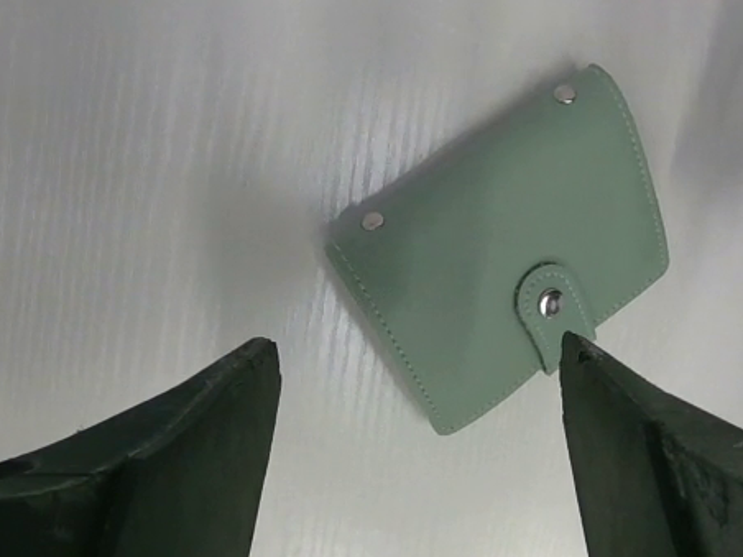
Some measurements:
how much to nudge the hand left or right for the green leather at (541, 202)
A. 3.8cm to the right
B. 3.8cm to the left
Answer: A. 3.8cm to the right
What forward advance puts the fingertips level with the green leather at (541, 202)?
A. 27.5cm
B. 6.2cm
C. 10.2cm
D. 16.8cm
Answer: B. 6.2cm
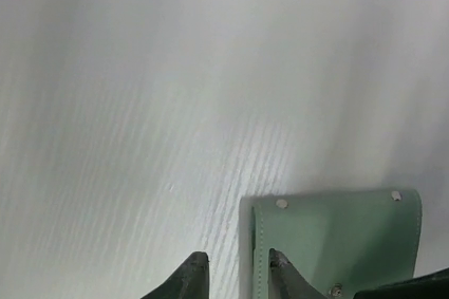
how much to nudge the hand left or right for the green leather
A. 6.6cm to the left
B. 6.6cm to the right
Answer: B. 6.6cm to the right
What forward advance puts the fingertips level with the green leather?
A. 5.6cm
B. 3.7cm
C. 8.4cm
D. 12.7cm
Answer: A. 5.6cm
